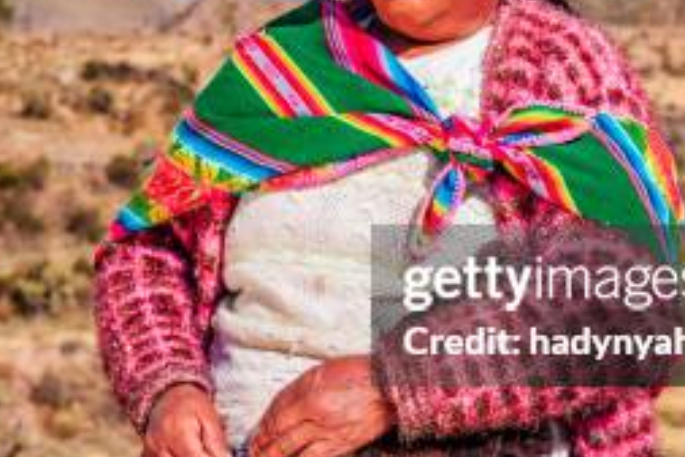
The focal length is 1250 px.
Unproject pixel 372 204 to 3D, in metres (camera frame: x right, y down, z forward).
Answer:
(0.05, -0.04, 2.03)

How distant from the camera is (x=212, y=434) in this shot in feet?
6.65

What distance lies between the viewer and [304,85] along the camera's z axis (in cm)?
209

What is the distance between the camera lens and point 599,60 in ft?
6.78

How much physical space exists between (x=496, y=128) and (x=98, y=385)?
1110 cm

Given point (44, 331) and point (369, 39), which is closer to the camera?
point (369, 39)

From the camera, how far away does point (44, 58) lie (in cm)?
3280

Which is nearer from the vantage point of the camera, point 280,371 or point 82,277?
point 280,371

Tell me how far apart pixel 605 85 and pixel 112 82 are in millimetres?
27734

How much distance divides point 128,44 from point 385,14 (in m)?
34.7

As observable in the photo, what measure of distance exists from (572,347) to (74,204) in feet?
54.2

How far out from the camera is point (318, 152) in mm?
2028

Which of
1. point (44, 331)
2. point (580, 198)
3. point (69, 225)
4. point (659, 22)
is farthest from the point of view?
point (659, 22)

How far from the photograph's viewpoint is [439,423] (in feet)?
6.12

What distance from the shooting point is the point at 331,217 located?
203cm

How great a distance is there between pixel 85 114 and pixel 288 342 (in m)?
24.5

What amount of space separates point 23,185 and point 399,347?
55.3ft

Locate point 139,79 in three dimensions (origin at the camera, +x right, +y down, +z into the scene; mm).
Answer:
(-4831, -3537, 29273)

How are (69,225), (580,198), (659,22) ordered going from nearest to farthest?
(580,198), (69,225), (659,22)

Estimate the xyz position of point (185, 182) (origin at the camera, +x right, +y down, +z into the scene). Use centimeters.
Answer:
(-27, -8, 213)

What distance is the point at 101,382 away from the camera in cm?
1265

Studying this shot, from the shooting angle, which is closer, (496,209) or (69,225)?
(496,209)

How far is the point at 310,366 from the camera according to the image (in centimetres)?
205
